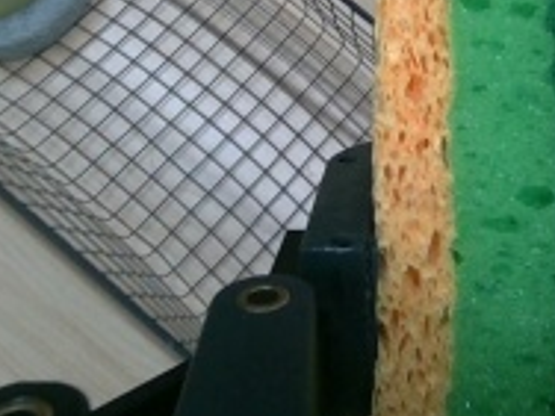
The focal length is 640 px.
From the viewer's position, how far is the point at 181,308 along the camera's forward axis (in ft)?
1.04

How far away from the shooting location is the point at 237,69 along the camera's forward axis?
13.44 inches

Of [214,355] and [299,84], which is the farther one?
[299,84]

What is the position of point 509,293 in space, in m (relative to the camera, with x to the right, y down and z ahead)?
(0.026, 0.010, 0.070)

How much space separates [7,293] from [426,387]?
0.29 meters

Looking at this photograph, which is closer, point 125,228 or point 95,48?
point 125,228

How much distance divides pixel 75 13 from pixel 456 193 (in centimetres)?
31.5

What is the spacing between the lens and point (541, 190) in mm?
69

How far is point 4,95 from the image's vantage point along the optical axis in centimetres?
34.7

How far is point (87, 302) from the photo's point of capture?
0.32m

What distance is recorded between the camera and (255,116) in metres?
0.33

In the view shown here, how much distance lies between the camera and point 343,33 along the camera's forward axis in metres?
0.34

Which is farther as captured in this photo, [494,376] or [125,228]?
[125,228]

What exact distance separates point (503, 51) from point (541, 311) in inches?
1.21

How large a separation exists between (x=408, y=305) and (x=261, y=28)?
29.2 centimetres

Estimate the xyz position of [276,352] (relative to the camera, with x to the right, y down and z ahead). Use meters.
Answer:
(0.000, 0.014, 0.067)

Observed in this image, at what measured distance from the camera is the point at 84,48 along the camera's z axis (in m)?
0.35

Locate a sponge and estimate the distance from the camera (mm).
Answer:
(494, 199), 70 mm
